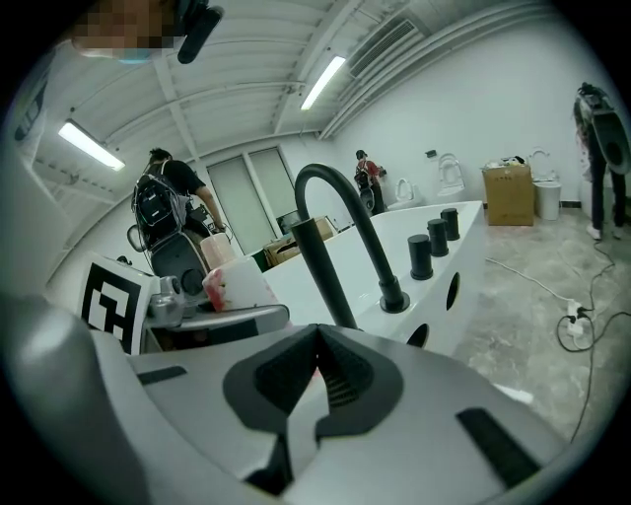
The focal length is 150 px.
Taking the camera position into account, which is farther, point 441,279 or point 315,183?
point 315,183

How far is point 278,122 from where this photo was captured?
246.1 centimetres

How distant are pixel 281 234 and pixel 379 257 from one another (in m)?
3.27

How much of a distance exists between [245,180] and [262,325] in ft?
11.98

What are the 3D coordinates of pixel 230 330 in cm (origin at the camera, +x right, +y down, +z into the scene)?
(-7.5, 6.8, 10.7)

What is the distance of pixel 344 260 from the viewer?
1022 mm

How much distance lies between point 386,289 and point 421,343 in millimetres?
202

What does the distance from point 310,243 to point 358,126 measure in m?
4.14

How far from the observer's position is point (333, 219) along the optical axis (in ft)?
12.72

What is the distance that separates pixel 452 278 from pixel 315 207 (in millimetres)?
3555

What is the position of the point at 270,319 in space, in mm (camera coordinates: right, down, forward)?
(-44, 63, 129)

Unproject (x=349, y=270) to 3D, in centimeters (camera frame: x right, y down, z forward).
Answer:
(22.4, 13.7, 103.3)

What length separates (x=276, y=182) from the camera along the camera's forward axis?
129.13 inches

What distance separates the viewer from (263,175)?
3.14 m

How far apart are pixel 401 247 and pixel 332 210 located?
302.0 centimetres

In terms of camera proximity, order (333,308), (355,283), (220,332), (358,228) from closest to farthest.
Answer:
(220,332) → (333,308) → (358,228) → (355,283)

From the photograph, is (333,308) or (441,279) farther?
(441,279)

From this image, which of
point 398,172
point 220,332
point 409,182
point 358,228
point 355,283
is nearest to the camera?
point 220,332

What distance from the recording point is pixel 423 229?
2.769 feet

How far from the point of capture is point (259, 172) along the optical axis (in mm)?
3091

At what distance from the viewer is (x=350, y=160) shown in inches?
143.03

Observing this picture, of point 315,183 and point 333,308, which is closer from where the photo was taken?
point 333,308

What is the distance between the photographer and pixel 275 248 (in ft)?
8.29
